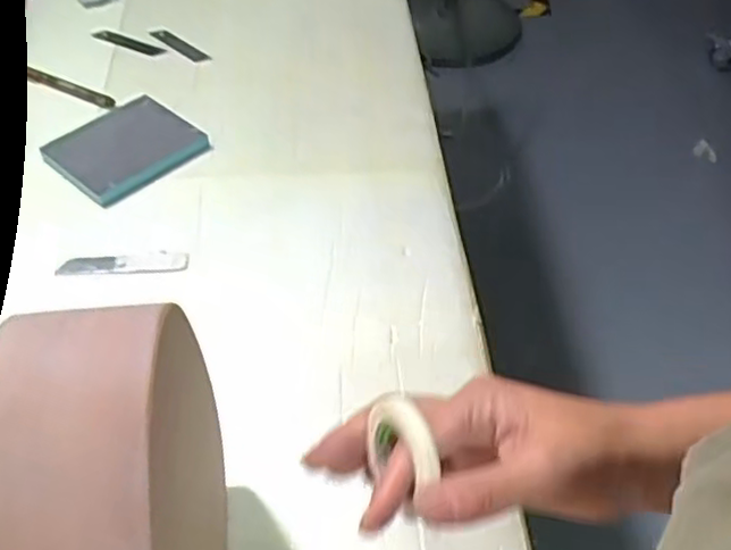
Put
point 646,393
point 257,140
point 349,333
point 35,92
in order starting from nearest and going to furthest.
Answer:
point 349,333 < point 257,140 < point 35,92 < point 646,393

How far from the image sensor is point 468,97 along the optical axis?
77.51 inches

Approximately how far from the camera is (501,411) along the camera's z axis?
32.5 centimetres

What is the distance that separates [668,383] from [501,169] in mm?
665

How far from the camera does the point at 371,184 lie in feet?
2.274

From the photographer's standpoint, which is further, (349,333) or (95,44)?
(95,44)

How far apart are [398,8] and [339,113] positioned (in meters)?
0.248

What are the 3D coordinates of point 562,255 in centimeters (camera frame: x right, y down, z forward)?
(48.4, -4.9, 189.8)

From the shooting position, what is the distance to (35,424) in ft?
0.959

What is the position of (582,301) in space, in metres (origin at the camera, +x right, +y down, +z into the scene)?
(0.533, 0.065, 1.895)

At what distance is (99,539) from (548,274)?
169.6 centimetres

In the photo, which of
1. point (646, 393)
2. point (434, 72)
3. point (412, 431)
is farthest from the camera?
point (434, 72)

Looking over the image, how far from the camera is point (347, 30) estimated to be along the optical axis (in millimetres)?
844

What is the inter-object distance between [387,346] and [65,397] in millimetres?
307

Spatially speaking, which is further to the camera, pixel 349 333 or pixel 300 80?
pixel 300 80

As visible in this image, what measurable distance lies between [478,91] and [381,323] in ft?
4.988

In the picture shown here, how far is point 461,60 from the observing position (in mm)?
2118

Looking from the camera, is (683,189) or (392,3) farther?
(683,189)

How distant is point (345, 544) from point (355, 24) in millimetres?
585

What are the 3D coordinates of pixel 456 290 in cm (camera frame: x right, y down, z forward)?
(7.2, 1.2, 60.8)

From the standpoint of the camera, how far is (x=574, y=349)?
1878mm

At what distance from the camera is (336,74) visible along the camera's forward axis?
0.787 m

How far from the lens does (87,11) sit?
0.905m
